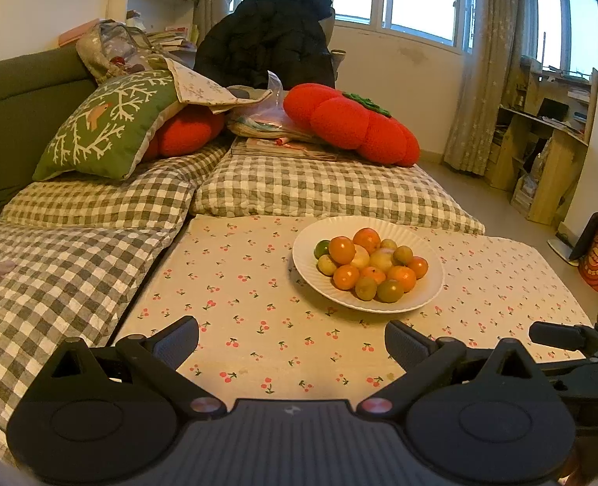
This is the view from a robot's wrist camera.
pixel (529, 247) range from camera: 54.1 cm.
pixel (423, 146) camera depth: 229.3 cm.
camera depth of pixel (393, 68): 197.1 cm.
